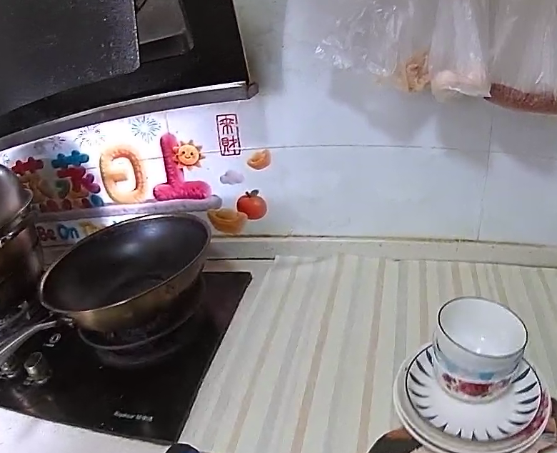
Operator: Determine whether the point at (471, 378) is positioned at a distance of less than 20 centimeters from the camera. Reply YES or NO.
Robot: NO.
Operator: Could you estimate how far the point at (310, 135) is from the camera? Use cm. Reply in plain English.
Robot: Its depth is about 77.2 centimeters.
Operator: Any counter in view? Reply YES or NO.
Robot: YES.
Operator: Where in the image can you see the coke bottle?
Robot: I'd need a view that shows the coke bottle, and this one doesn't.
